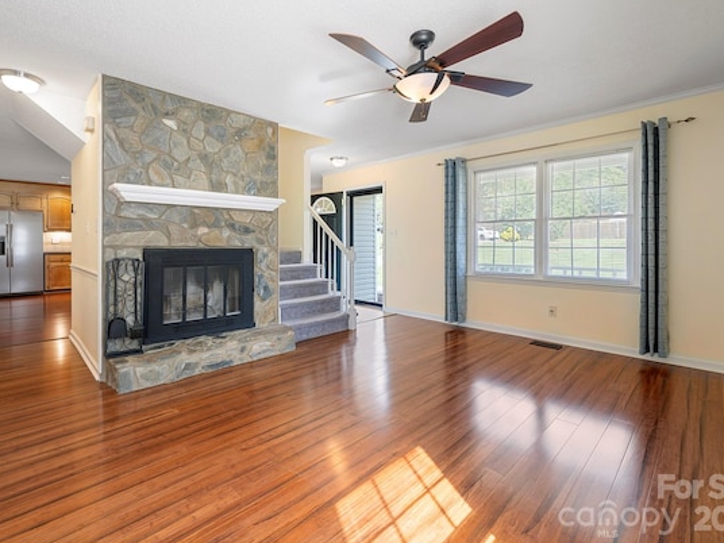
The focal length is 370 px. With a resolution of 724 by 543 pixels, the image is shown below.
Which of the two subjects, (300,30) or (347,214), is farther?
(347,214)

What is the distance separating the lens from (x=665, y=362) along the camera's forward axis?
3.75 meters

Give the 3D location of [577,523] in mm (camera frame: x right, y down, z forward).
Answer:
(928, 1084, 1623)

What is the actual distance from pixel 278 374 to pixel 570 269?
3.54m

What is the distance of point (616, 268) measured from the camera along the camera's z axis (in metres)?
4.12

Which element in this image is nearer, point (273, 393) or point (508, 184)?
point (273, 393)

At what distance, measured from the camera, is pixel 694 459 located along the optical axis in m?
2.08

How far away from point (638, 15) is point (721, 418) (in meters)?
2.74

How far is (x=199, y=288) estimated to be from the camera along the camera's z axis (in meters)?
3.81

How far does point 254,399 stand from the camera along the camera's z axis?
2896 millimetres

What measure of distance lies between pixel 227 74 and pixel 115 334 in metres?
2.41

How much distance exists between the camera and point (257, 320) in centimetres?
425

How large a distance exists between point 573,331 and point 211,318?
4.10m

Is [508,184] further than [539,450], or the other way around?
[508,184]

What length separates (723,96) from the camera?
11.1 feet

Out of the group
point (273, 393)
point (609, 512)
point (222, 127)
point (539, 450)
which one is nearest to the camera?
point (609, 512)

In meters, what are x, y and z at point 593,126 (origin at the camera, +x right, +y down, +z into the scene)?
(2.59, -1.63, 4.15)

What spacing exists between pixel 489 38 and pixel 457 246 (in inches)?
133

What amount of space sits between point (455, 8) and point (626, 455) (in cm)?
280

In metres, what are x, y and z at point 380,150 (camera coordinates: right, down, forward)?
(0.28, -1.87, 5.76)

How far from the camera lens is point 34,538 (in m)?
1.54

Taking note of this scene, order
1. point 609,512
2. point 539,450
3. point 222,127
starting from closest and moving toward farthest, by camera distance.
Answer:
point 609,512
point 539,450
point 222,127

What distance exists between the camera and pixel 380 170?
6470 millimetres
